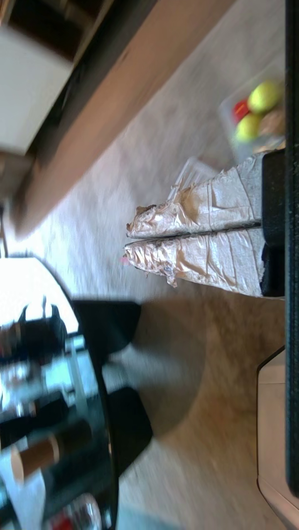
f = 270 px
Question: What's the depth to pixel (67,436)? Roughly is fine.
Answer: 67cm.

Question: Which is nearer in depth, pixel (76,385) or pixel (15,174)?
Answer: Pixel (76,385).

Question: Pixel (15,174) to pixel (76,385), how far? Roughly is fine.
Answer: 162cm.

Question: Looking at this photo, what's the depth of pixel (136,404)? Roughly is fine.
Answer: 111cm.

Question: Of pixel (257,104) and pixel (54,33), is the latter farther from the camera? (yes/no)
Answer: Yes.

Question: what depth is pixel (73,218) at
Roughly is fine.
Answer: 145cm.

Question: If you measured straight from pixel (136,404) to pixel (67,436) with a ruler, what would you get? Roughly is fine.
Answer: 48cm.

